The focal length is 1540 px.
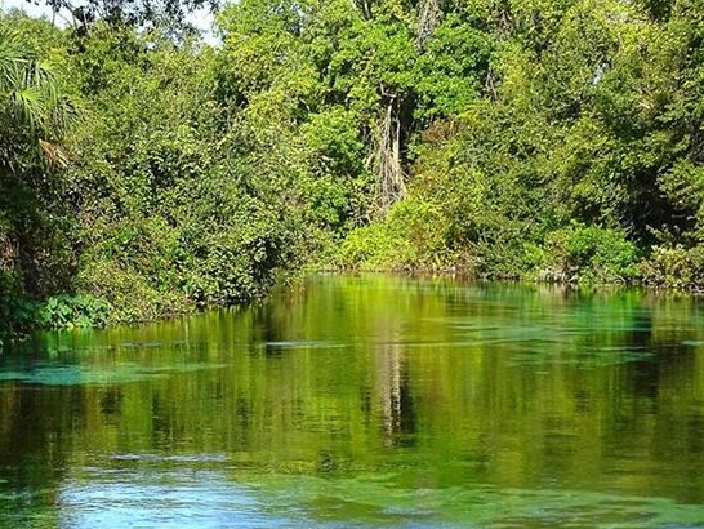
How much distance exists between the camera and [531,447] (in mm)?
12160

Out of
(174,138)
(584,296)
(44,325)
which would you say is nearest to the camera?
(44,325)

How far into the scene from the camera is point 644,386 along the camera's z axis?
53.6 feet

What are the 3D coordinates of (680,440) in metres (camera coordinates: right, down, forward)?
(2.63, 1.41, 12.44)

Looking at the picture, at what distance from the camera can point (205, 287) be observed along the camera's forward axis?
28.5 metres

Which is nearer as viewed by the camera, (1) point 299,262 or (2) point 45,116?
(2) point 45,116

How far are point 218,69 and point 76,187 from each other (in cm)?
1979

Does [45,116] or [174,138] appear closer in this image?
[45,116]

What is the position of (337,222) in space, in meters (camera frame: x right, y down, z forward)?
(-0.60, -1.68, 61.98)

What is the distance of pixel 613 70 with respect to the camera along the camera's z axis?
38552 mm

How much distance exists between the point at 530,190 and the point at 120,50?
2171 centimetres

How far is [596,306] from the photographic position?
30971 mm

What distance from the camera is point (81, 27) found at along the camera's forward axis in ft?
78.0

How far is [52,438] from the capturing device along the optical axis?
12.4 m

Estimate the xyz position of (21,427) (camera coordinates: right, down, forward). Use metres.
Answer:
(-2.80, 1.38, 12.86)

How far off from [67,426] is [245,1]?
179 ft

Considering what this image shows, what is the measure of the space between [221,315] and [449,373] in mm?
10961

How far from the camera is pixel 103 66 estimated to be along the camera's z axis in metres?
25.1

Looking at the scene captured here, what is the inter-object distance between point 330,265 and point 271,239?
2548 centimetres

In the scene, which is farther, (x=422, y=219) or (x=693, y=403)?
(x=422, y=219)

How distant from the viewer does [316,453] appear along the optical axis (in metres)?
11.9

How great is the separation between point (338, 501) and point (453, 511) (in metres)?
0.82

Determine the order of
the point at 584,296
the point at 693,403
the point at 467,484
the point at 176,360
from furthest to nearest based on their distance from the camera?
the point at 584,296 → the point at 176,360 → the point at 693,403 → the point at 467,484
